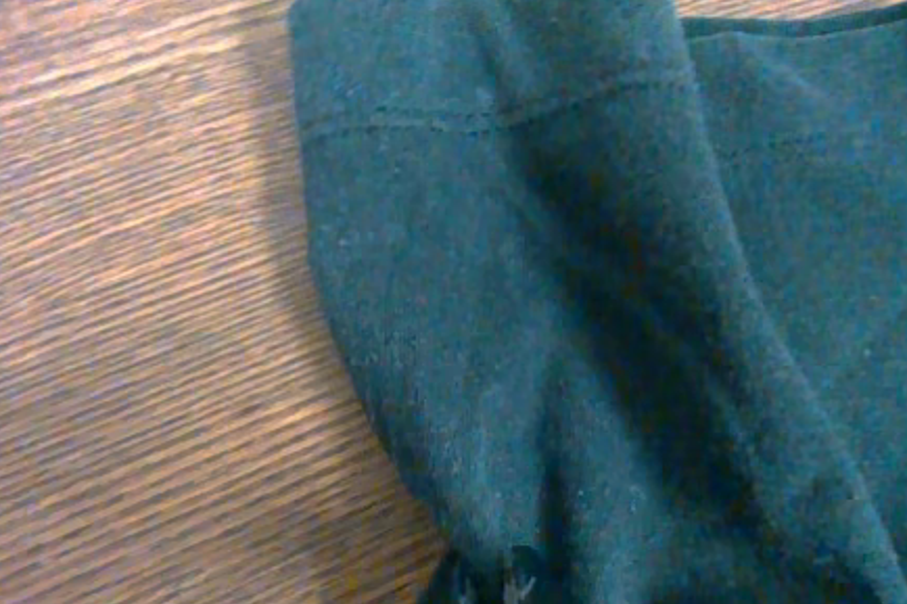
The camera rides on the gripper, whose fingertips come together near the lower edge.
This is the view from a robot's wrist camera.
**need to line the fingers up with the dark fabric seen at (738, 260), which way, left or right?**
I'm going with right.

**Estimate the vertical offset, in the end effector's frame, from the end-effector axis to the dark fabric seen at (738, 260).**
About 3.5 cm up.

